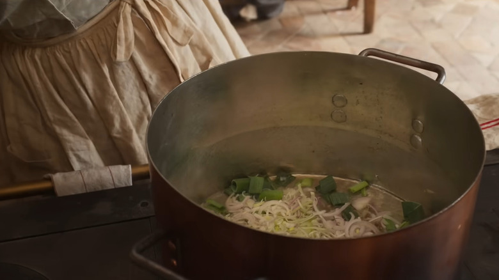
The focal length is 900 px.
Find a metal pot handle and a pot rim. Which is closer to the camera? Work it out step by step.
Metal pot handle: pixel (407, 62), depth ≈ 115.3 cm
Pot rim: pixel (317, 240), depth ≈ 88.0 cm
Depths: 88.0 < 115.3
Answer: pot rim
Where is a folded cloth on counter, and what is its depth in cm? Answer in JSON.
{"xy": [91, 179], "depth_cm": 120.7}
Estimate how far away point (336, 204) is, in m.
1.208
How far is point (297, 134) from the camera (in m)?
1.282
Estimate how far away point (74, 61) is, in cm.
143.3
